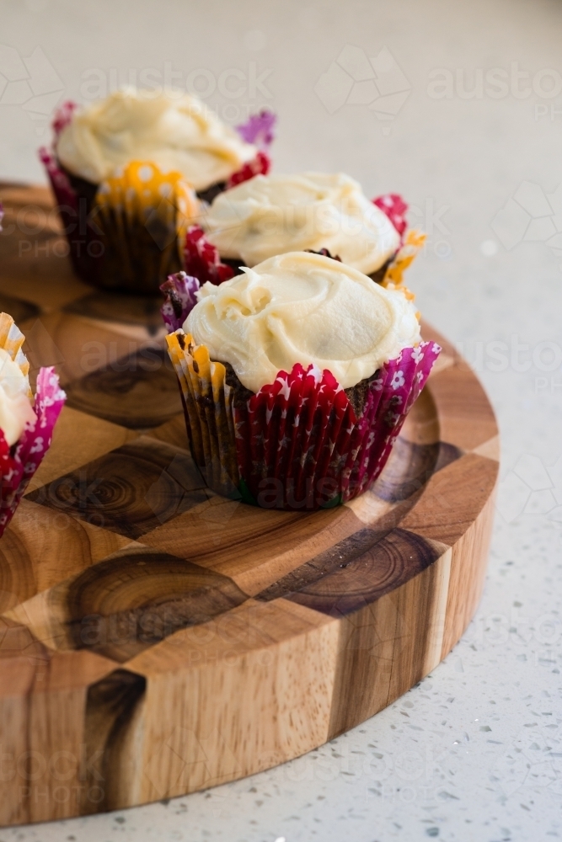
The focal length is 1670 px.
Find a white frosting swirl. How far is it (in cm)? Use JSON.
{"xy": [302, 321], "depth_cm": 47.1}
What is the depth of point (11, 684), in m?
0.41
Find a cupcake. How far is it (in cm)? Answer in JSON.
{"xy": [294, 378], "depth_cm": 46.0}
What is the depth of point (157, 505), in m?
0.48
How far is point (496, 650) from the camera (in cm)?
48.2
